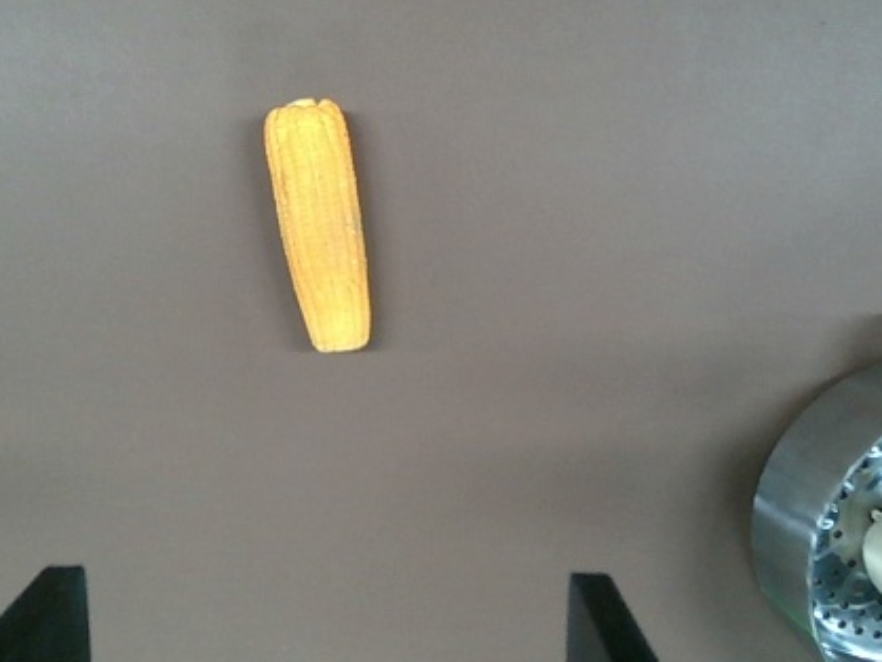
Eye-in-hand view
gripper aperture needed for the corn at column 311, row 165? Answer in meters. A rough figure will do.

approx. 0.05 meters

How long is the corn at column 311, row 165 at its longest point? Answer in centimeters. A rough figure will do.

approx. 15 centimeters

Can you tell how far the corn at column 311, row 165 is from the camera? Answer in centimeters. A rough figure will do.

approx. 48 centimeters

